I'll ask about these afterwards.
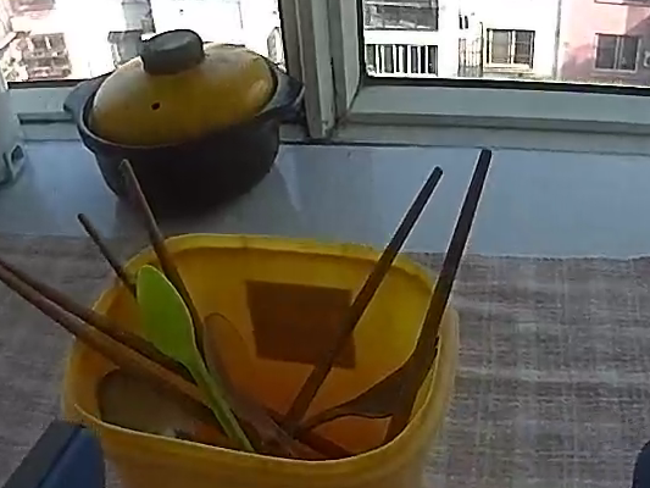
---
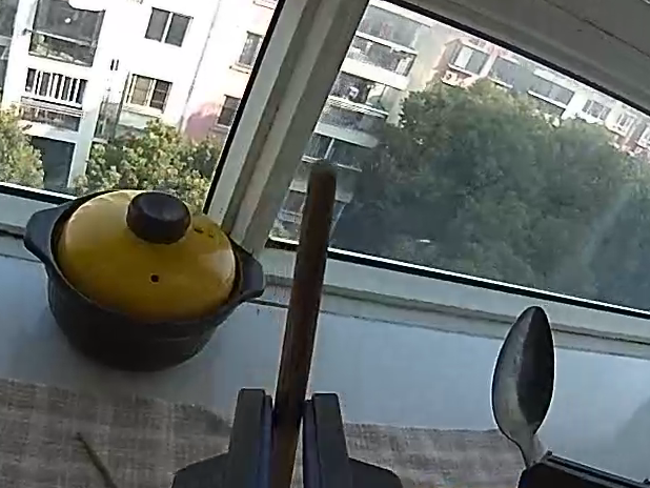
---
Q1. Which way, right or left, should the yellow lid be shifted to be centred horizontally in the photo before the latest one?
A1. Right.

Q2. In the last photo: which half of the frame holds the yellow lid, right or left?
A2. Left.

